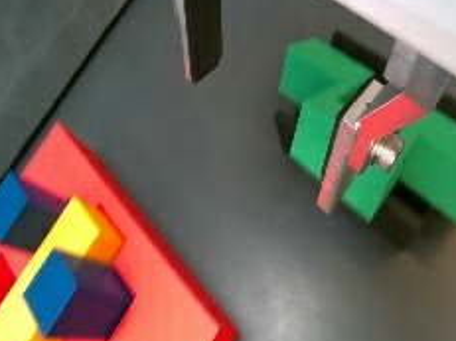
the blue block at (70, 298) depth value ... 0.183 m.
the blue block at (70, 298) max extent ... 0.063 m.
